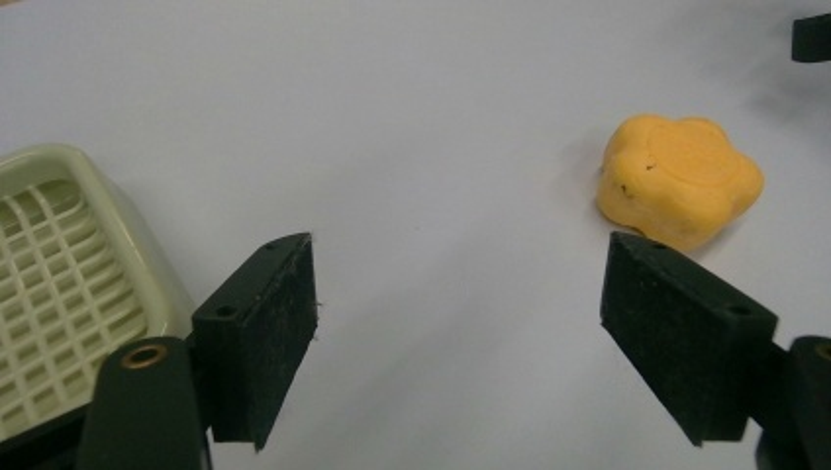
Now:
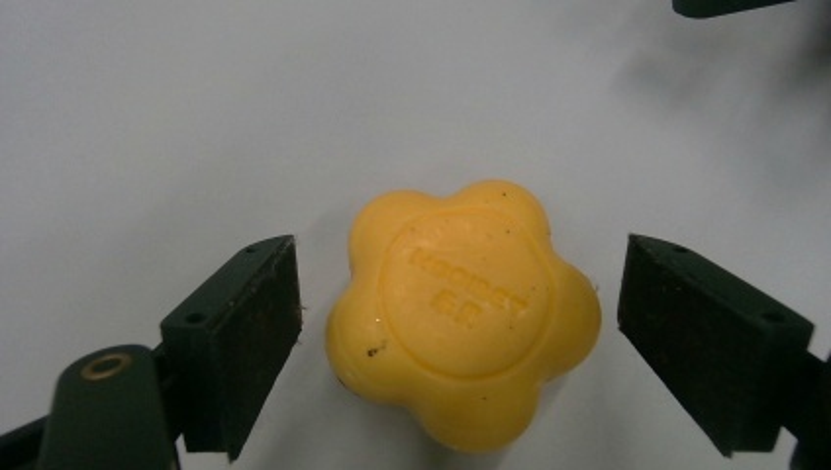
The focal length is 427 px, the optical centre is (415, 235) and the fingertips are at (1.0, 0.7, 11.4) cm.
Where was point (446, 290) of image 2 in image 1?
[684, 151]
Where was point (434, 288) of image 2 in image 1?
[677, 149]
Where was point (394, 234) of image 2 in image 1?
[652, 127]
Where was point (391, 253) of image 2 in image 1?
[651, 134]
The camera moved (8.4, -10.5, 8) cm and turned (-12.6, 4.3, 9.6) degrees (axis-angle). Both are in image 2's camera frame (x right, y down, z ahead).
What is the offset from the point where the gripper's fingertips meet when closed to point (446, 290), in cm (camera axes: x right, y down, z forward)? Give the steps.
Same point in image 1: (684, 151)
Lens distortion: small
Without the rotation = (684, 151) rotated by (12.6, -4.3, -9.6) degrees = (635, 10)
Parallax in y = 10 - 290 = -280 px
Pixels from centre = 10 - 235 = -225 px
Depth = (focal length × move down - pixels from centre × move ahead) / parallax = (427 × (-10.5) - (-225) × 8) / (-280) = (-4483.5 - (-1800)) / (-280) = -2683.5 / (-280) = 9.6 cm
Right of the camera = (x - centre x) × depth / focal length = (446 - 415) × 9.6 / 427 = 0.7 cm
Down from the camera = (y - centre y) × depth / focal length = (290 - 235) × 9.6 / 427 = 1.2 cm
Offset = (right, down, depth) - fingertips = (0.7, 1.2, 9.6) - (1.0, 0.7, 11.4) = (-0.3, 0.5, -1.8) cm
If I closed now, would that point be between the fingertips? yes
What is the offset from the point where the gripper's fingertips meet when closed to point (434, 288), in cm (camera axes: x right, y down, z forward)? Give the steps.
Same point in image 1: (677, 149)
Lens distortion: small
Without the rotation = (677, 149) rotated by (12.6, -4.3, -9.6) degrees = (628, 8)
Parallax in y = 8 - 288 = -280 px
Pixels from centre = 8 - 235 = -227 px
Depth = (focal length × move down - pixels from centre × move ahead) / parallax = (427 × (-10.5) - (-227) × 8) / (-280) = (-4483.5 - (-1816)) / (-280) = -2667.5 / (-280) = 9.5 cm
Right of the camera = (x - centre x) × depth / focal length = (434 - 415) × 9.5 / 427 = 0.4 cm
Down from the camera = (y - centre y) × depth / focal length = (288 - 235) × 9.5 / 427 = 1.2 cm
Offset = (right, down, depth) - fingertips = (0.4, 1.2, 9.5) - (1.0, 0.7, 11.4) = (-0.6, 0.5, -1.9) cm
If I closed now, would that point be between the fingertips? yes
